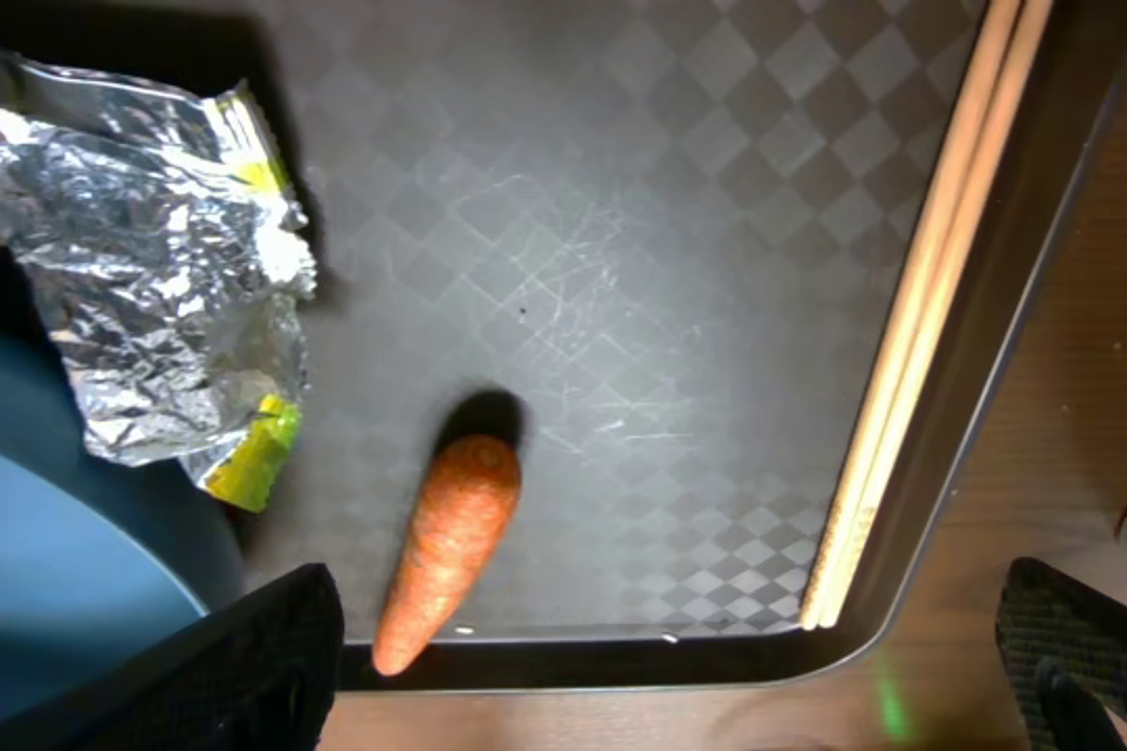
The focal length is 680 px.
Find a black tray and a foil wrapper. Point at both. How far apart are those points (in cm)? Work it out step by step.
Black tray: at (614, 178), depth ≈ 16.2 cm
Foil wrapper: at (147, 211), depth ≈ 15.2 cm
Gap in the image plane ≈ 10.6 cm
Depth gap = 16.2 - 15.2 = 1.0 cm
Straight-line distance = sqrt(gap in the image plane^2 + depth gap^2) = sqrt(10.6^2 + 1.0^2) = 10.6 cm
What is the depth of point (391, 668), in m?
0.257
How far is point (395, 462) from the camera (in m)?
0.217
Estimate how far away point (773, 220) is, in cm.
17.1
